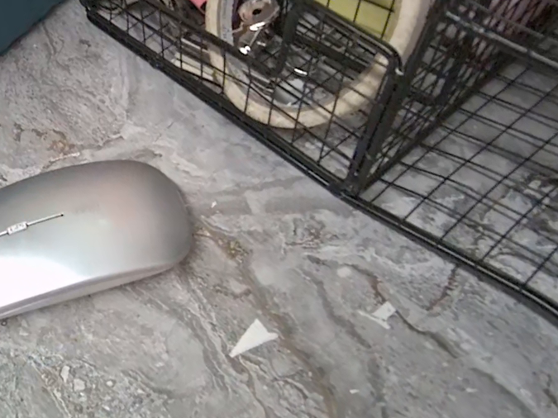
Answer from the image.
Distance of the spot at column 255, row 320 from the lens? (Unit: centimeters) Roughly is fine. 23 centimeters.
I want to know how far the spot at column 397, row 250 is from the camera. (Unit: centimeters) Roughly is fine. 26 centimeters.
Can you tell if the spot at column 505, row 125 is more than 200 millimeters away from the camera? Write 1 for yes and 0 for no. 1
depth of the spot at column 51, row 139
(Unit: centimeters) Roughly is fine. 27 centimeters.
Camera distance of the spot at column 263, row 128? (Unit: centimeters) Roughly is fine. 28 centimeters.
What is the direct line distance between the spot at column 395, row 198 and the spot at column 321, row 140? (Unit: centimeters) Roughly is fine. 4 centimeters.
